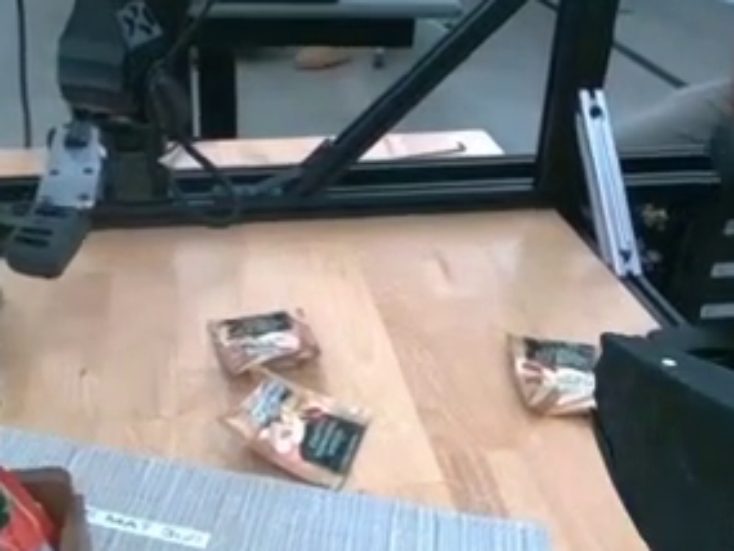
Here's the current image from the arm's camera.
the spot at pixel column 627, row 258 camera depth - 26 in
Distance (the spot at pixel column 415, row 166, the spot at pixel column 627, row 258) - 8 in
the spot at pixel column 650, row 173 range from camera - 31 in
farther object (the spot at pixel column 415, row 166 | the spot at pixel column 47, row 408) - the spot at pixel column 415, row 166
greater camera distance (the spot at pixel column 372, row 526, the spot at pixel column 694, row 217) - the spot at pixel column 694, row 217
